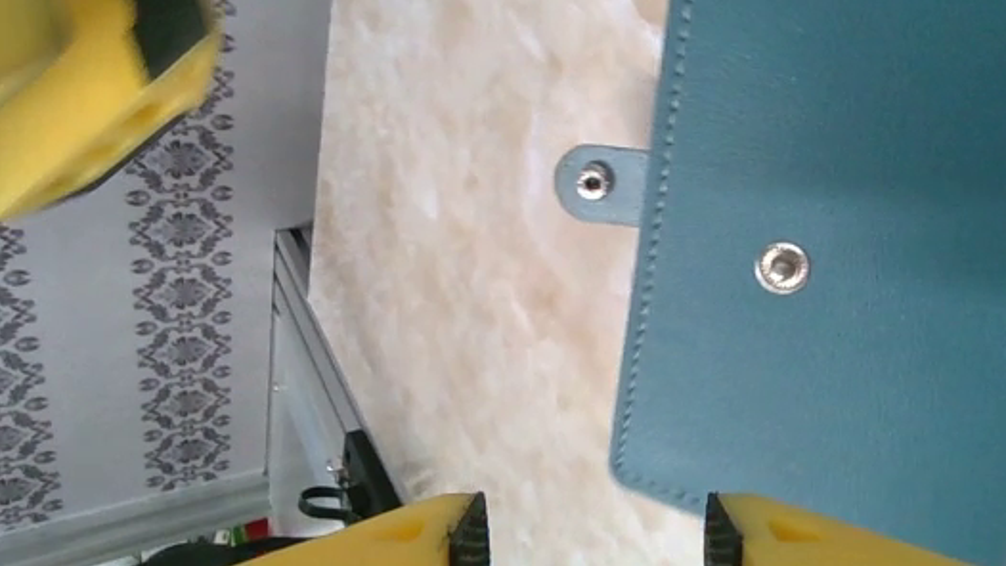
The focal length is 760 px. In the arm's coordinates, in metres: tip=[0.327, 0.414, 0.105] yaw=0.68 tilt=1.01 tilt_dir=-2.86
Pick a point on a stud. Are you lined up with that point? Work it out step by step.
Stud: pixel (783, 268)
Going straight down, the gripper lands at: (879, 433)
Gap right in the picture ≈ -0.012 m
Gap up in the picture ≈ 0.028 m
Picture right, in the arm's axes = (cos(yaw), sin(yaw)) = (cos(0.68), sin(0.68)) = (0.778, 0.629)
Picture up, in the arm's axes = (-sin(yaw), cos(yaw)) = (-0.629, 0.778)
Move = gap right × picture right + gap up × picture up = -0.012 × (0.778, 0.629) + 0.028 × (-0.629, 0.778) = (-0.027, 0.014) m
Target = tip + move = (0.327, 0.414) + (-0.027, 0.014) = (0.300, 0.428) m
Length of the move = √((-0.027)² + 0.014²) = 0.030 m
Lined up (within 0.02 m)? 0.030 ≥ 0.02, so no
